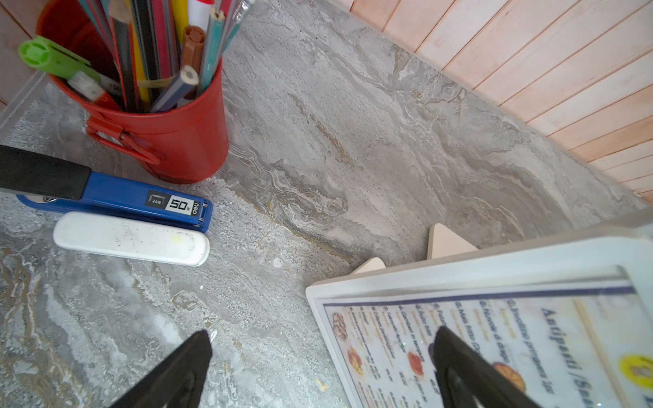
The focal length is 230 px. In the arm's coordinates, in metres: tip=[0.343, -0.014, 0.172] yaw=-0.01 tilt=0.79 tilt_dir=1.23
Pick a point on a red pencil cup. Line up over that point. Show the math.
Red pencil cup: at (178, 142)
Where the gripper would land: (273, 300)
Offset right in the image ≈ -0.086 m
Offset up in the image ≈ 0.112 m
Image right, in the arm's axes = (cos(yaw), sin(yaw)) = (cos(-0.01), sin(-0.01)) = (1.000, -0.010)
Image up, in the arm's axes = (-sin(yaw), cos(yaw)) = (0.010, 1.000)
Move = offset right × image right + offset up × image up = -0.086 × (1.000, -0.010) + 0.112 × (0.010, 1.000) = (-0.085, 0.113) m
New position = tip + move = (0.343, -0.014) + (-0.085, 0.113) = (0.258, 0.099) m
Length of the move = √((-0.085)² + 0.113²) = 0.141 m
Already lined up (within 0.02 m)? 0.141 ≥ 0.02, so no
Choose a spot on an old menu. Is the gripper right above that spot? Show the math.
Old menu: at (565, 339)
Where the gripper would land: (273, 300)
Offset right in the image ≈ 0.089 m
Offset up in the image ≈ 0.001 m
Image right, in the arm's axes = (cos(yaw), sin(yaw)) = (cos(-0.01), sin(-0.01)) = (1.000, -0.010)
Image up, in the arm's axes = (-sin(yaw), cos(yaw)) = (0.010, 1.000)
Move = offset right × image right + offset up × image up = 0.089 × (1.000, -0.010) + 0.001 × (0.010, 1.000) = (0.089, 0.000) m
New position = tip + move = (0.343, -0.014) + (0.089, 0.000) = (0.432, -0.014) m
Length of the move = √(0.089² + 0.000²) = 0.089 m
Lined up (within 0.02 m)? 0.089 ≥ 0.02, so no
